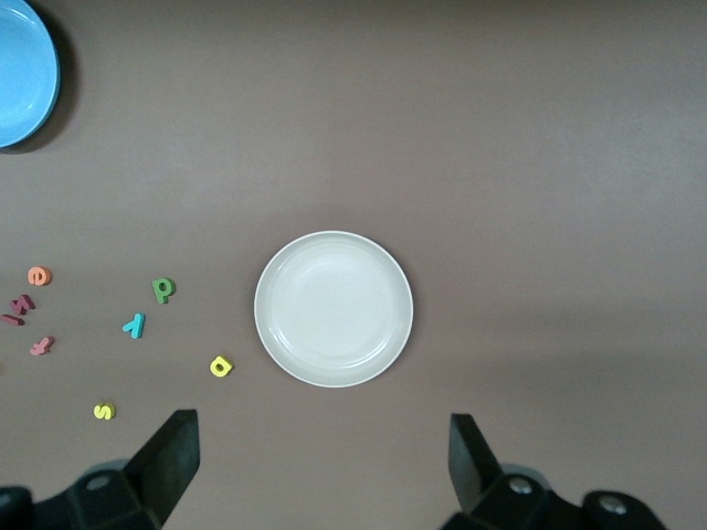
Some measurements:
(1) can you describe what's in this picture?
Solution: a round white plate sits near the middle, with part of a blue one showing in the top left corner. a handful of small colorful letter-shaped pieces are scattered on the left side. two black gripper parts poke in from the bottom edge.
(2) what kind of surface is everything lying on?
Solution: a plain greyish-brown flat surface
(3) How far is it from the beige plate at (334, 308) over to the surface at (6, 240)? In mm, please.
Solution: 462 millimeters.
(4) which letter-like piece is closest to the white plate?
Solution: the yellow one with a hole
